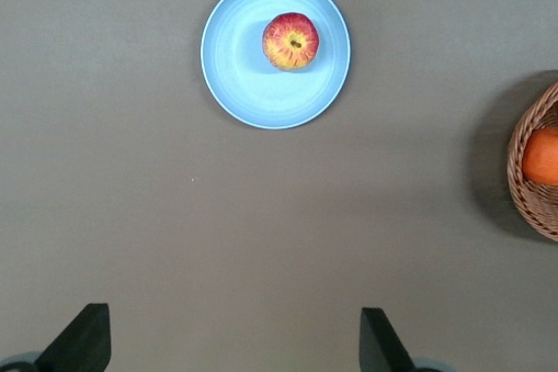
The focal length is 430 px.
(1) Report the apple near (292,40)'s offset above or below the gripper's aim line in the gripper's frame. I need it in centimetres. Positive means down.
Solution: -19.2
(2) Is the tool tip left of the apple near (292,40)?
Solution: Yes
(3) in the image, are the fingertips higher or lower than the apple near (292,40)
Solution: Lower
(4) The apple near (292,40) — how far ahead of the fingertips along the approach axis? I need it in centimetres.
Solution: 37.9
